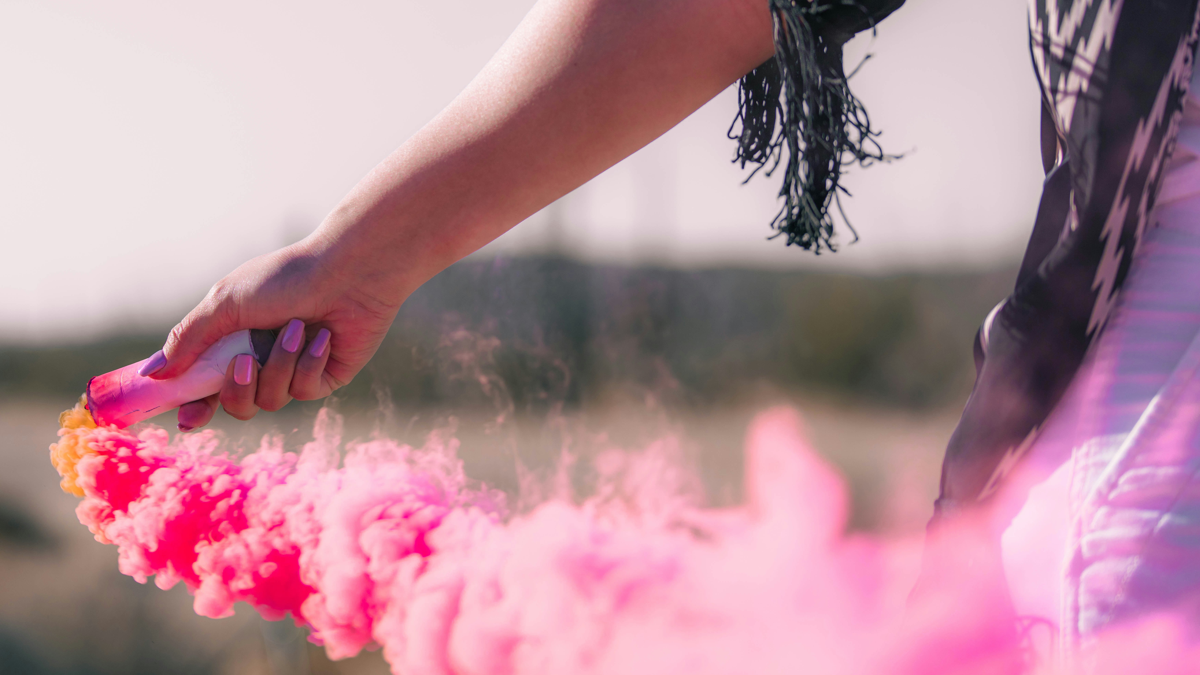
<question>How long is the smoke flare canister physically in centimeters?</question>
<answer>12</answer>
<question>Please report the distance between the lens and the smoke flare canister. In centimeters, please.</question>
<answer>45</answer>
